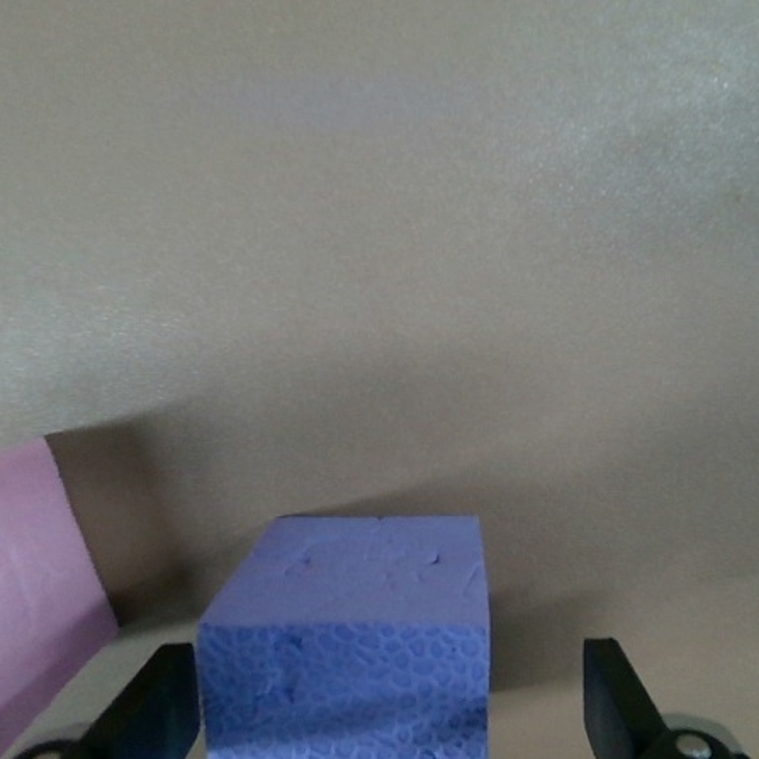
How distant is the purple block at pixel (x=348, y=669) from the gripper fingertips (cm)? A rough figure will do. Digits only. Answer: 4
